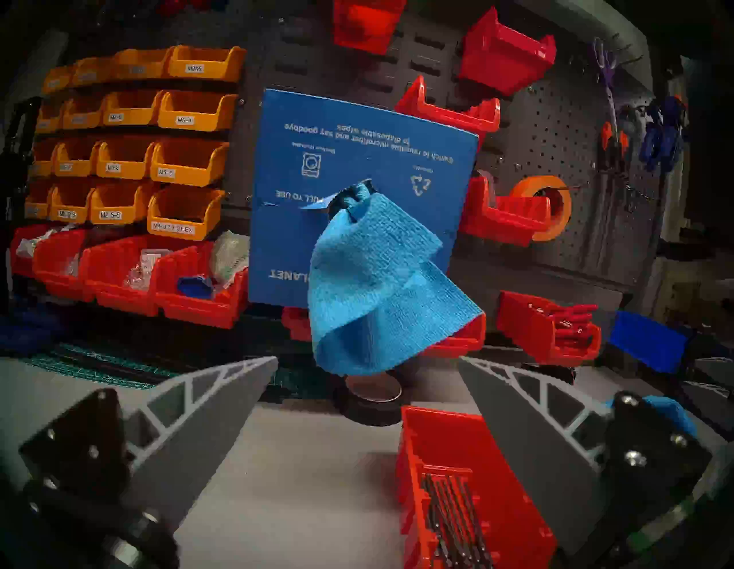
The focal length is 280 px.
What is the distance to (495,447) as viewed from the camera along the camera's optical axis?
24.4 cm

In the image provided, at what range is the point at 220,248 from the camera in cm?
40.3

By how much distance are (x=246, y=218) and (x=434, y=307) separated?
0.381 meters

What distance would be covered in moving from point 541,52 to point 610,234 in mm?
425

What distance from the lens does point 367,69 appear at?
41.5 cm

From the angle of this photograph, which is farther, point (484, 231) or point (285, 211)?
point (484, 231)

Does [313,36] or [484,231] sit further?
[313,36]

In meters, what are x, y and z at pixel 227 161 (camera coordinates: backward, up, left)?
(-0.428, 0.203, 0.226)

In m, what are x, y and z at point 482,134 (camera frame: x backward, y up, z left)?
(-0.317, 0.183, -0.141)

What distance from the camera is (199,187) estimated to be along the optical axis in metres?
0.411

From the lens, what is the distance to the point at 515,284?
21.44 inches

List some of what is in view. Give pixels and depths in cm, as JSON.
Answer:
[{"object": "blue carton", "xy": [357, 159], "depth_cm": 22.3}]

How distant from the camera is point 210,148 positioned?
1.335 feet

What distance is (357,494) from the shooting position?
0.239 m

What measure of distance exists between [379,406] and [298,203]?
0.251 m

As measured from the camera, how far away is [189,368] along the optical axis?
35.3cm

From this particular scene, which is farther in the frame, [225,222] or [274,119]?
[225,222]

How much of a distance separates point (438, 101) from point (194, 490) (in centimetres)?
55.2
